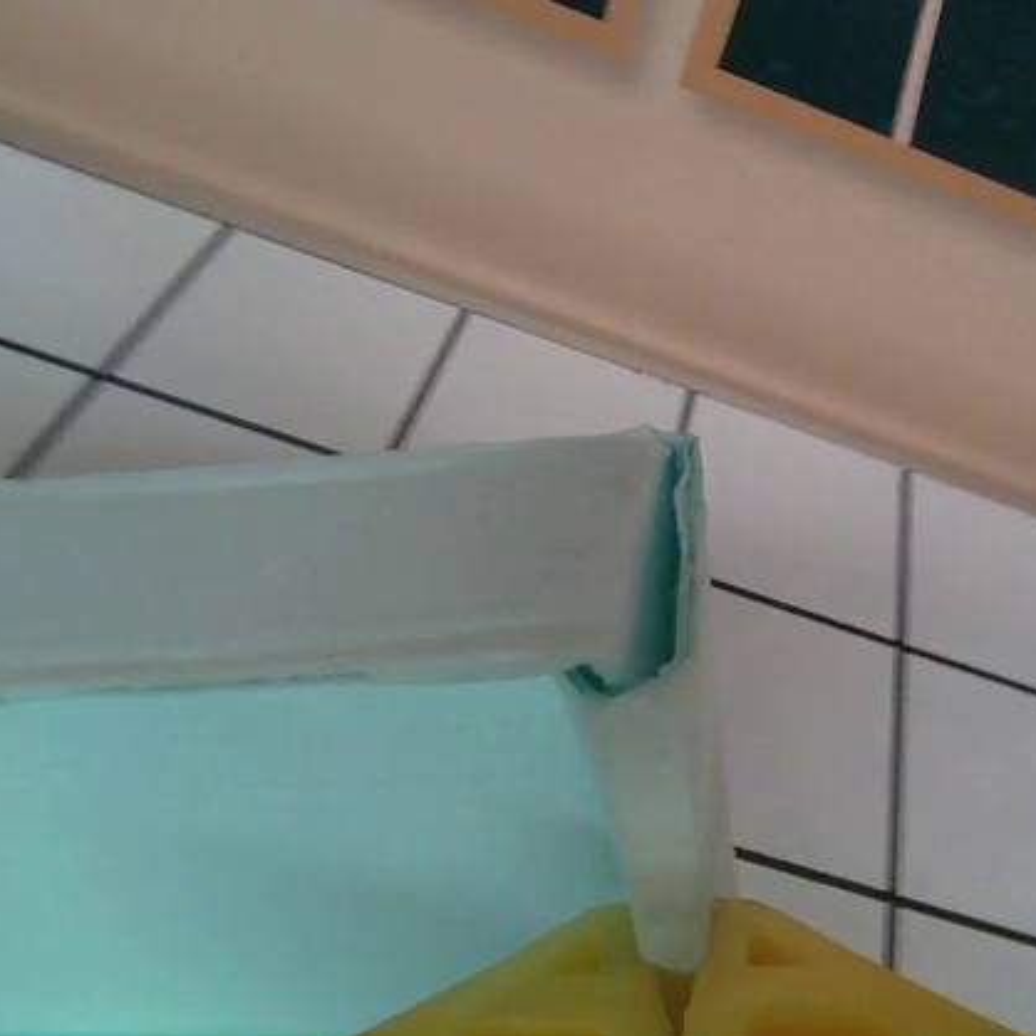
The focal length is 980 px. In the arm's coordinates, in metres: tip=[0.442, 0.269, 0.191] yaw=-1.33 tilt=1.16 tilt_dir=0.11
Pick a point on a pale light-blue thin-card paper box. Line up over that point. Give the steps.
Pale light-blue thin-card paper box: pixel (172, 903)
Going straight down, the gripper lands at: (675, 966)
Error right in the picture ≈ -0.059 m
Error up in the picture ≈ 0.025 m
Picture right, in the arm's axes = (cos(yaw), sin(yaw)) = (cos(-1.33), sin(-1.33)) = (0.238, -0.971)
Picture up, in the arm's axes = (-sin(yaw), cos(yaw)) = (0.971, 0.238)
Move = error right * picture right + error up * picture up = -0.059 * (0.238, -0.971) + 0.025 * (0.971, 0.238) = (0.010, 0.063) m
Target = tip + move = (0.442, 0.269) + (0.010, 0.063) = (0.452, 0.332) m
Distance to move = sqrt(0.010^2 + 0.063^2) = 0.064 m
Lined up already (within 0.02 m)? 0.064 >= 0.02, so no
